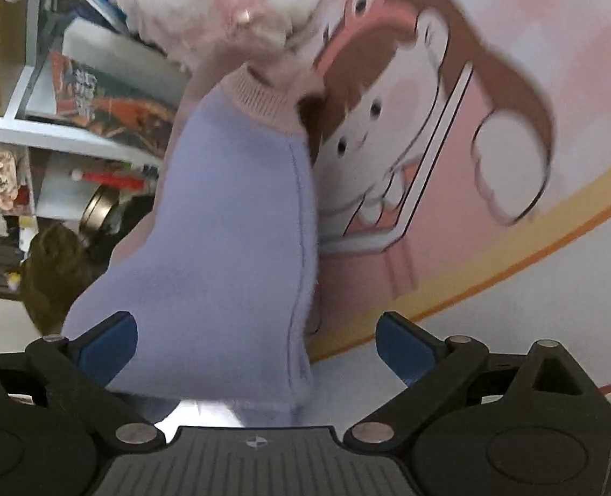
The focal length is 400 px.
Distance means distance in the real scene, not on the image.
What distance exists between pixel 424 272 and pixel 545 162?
0.074m

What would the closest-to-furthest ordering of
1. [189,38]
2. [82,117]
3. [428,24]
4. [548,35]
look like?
[548,35] → [428,24] → [189,38] → [82,117]

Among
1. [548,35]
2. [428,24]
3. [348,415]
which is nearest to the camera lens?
[548,35]

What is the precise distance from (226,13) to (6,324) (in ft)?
8.589

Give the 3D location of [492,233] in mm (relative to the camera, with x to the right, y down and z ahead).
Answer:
(75, -5, 147)

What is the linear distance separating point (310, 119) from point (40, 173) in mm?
809

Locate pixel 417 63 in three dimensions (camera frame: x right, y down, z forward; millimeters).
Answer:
(62, -95, 190)

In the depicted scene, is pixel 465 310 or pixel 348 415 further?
pixel 348 415

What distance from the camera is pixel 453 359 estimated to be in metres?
0.084

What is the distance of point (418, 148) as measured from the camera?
0.616 ft

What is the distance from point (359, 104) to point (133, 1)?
0.727ft

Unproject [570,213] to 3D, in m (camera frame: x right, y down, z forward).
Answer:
(0.093, -0.010, 0.117)

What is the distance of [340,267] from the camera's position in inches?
9.27

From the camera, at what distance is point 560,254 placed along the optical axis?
120 mm

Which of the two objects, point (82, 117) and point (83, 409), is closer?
point (83, 409)

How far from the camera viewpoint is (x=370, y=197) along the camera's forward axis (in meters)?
0.219

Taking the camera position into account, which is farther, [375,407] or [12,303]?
[12,303]

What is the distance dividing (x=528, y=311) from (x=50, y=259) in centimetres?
84.3

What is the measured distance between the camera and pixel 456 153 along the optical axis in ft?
0.546

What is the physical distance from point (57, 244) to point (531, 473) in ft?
2.866

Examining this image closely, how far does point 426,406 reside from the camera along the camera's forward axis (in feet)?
0.219

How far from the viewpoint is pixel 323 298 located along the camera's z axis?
247mm

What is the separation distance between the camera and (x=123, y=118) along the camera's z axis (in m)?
0.457
